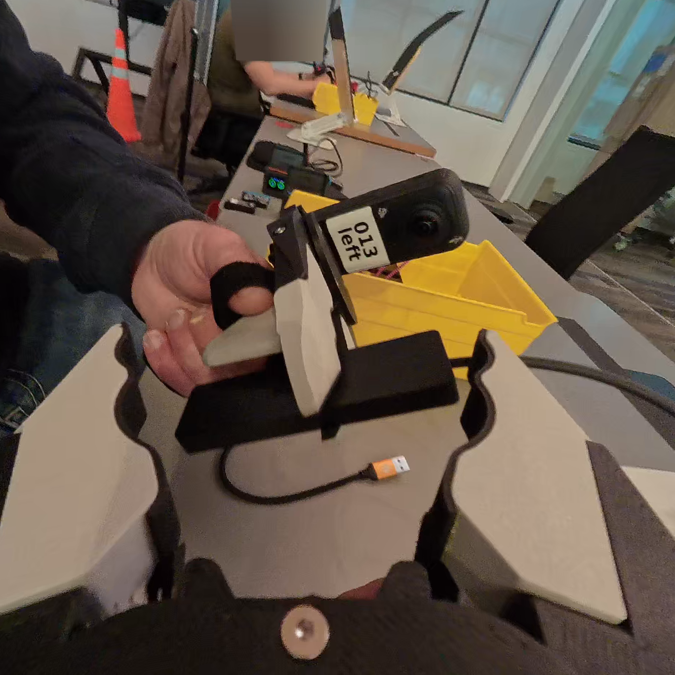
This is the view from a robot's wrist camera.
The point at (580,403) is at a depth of 50.7 centimeters.
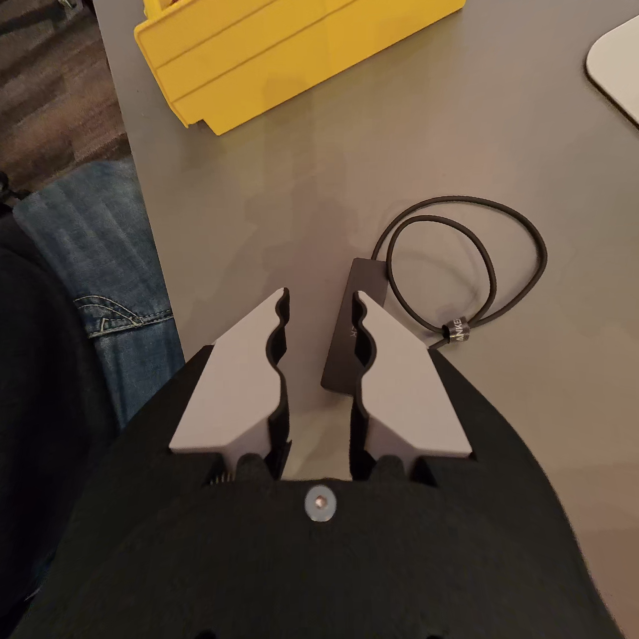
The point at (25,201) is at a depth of 31.3 centimeters.
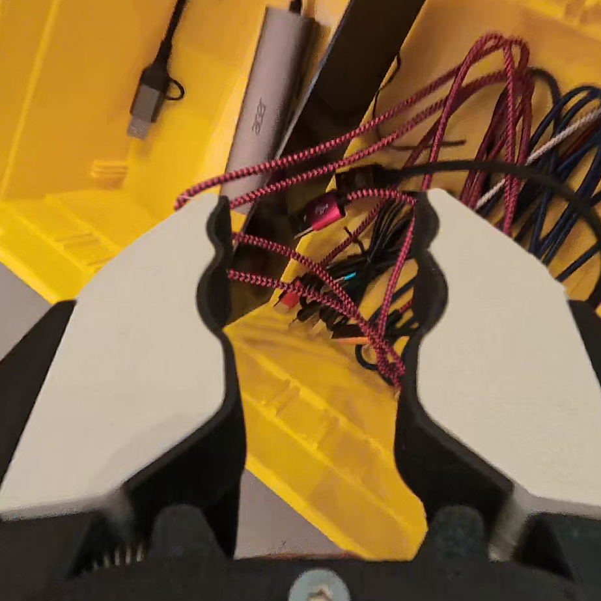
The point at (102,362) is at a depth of 8.2 centimeters.
